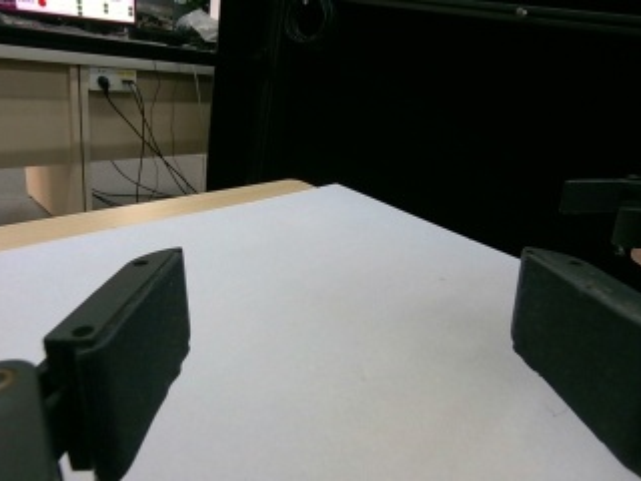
Is point [275, 147] farther from the camera than point [217, 397], or is it the other way around?
[A] point [217, 397]
[B] point [275, 147]
B
Camera-to-point [281, 203] range?
[A] 11.6 cm
[B] 36.1 cm
[C] 63.6 cm
[D] 20.5 cm
C
Roughly how far is point [217, 397] from point [243, 401] in the actual scene?
[A] 3.1 cm
[B] 1.7 cm
B
how far away is point [475, 281] from the camera in this shot
[A] 75.0 cm
[B] 35.5 cm
[C] 51.6 cm
[D] 24.4 cm
C
Quick check: how far is point [193, 459] from point [475, 281]?
[A] 18.6 cm
[B] 38.1 cm
[C] 78.1 cm
B
